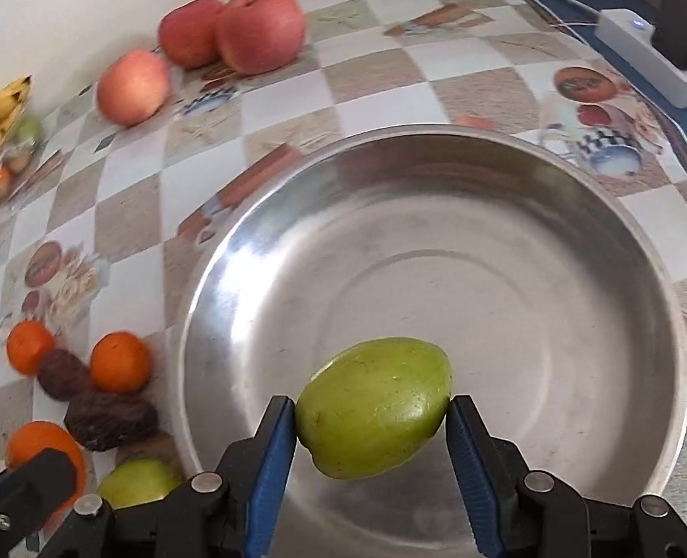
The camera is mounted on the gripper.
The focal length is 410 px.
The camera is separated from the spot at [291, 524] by 14.8cm.
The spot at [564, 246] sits 18.4cm from the camera.
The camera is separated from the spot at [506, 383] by 16.8cm.
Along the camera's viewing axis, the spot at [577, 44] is 25.1cm out.
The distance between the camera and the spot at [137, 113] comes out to 30.2cm.
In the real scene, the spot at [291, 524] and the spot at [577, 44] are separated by 38.1cm, point to point.
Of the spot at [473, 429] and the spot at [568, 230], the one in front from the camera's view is the spot at [473, 429].
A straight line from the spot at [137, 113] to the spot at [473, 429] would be 35.2cm long.
